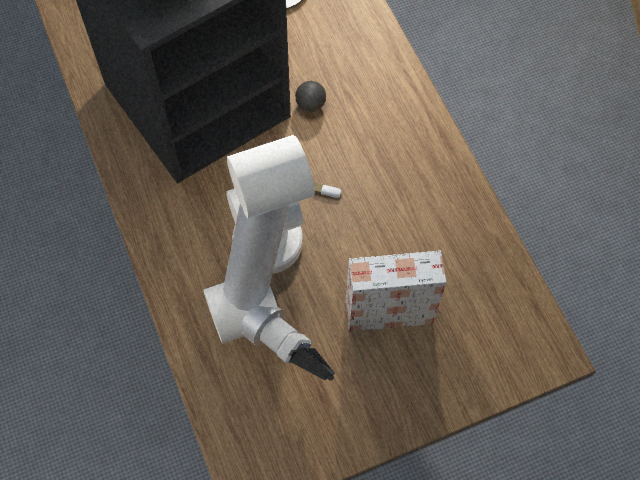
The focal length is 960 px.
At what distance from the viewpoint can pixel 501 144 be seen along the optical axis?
9.808 feet

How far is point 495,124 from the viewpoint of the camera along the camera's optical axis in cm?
302.1

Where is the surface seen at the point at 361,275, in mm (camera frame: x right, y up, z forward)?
(73, -62, 1682)

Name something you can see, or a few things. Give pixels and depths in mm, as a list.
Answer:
- ball (310, 96): 2019 mm

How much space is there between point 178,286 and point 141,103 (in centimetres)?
36.5

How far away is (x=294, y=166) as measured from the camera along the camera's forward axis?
1.528 m

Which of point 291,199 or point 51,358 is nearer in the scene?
point 291,199

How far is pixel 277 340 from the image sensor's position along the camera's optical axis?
5.642 feet

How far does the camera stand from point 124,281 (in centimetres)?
278.5

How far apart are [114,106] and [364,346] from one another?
0.763m

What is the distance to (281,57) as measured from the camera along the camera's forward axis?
1862mm

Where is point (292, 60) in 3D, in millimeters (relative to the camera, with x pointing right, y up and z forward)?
(-61, 400, 2132)

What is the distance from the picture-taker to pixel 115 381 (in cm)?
265.6

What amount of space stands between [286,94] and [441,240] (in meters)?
0.439

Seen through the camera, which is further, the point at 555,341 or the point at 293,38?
the point at 293,38

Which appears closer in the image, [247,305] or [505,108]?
[247,305]

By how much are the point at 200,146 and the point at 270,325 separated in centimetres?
48.2

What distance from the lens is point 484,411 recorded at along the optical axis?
1793 mm
